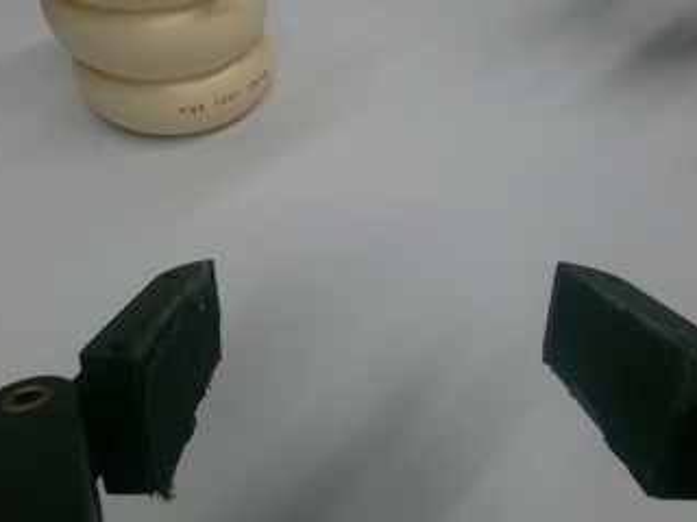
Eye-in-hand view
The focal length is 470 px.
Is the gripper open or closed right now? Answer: Open
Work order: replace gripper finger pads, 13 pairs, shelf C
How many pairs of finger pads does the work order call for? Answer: 13 pairs
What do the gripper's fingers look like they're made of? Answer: Dark rubber or foam
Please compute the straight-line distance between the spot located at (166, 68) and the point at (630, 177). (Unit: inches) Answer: 9.5 inches
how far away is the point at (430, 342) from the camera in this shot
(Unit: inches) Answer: 7.5 inches
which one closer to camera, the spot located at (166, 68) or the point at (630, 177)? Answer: the spot located at (166, 68)
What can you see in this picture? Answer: A cream-coloured rounded, tiered object with small lettering and two dark gripper fingers over a pale surface.
